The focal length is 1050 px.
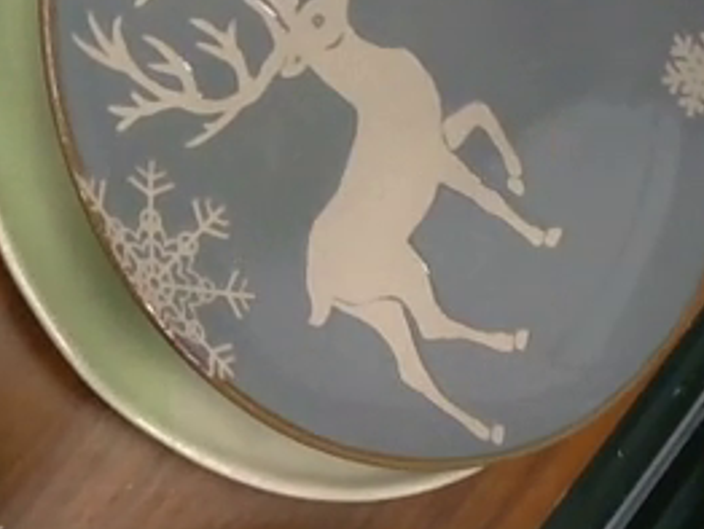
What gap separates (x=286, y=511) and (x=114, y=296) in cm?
7.9

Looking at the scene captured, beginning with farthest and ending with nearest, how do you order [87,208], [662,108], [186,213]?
[662,108] > [186,213] > [87,208]

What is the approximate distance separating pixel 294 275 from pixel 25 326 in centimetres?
6.4

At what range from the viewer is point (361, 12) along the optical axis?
0.274m

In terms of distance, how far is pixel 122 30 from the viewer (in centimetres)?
23.5

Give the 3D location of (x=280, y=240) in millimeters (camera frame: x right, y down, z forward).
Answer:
(-17, -5, 258)

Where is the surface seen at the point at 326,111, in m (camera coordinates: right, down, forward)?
(-0.006, -0.037, 0.267)

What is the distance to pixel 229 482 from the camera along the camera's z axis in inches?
10.76

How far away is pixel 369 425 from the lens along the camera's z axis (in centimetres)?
26.0

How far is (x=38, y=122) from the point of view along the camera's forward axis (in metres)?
0.237

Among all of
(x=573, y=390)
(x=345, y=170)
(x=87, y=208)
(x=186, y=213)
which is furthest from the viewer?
(x=573, y=390)

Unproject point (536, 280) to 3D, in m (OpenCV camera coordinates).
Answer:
(0.052, 0.005, 0.298)

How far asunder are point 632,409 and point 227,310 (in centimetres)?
16.5

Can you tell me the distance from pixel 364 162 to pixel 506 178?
0.046 meters

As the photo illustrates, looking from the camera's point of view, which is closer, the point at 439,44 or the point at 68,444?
the point at 68,444

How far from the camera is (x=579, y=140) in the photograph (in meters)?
0.308

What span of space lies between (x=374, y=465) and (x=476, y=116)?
10.1 cm

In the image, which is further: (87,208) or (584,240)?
(584,240)

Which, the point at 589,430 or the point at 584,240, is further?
the point at 589,430

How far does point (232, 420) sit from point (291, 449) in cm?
1.8

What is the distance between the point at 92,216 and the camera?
22.2 centimetres

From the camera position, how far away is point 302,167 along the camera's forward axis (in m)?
0.263

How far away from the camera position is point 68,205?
0.240 metres
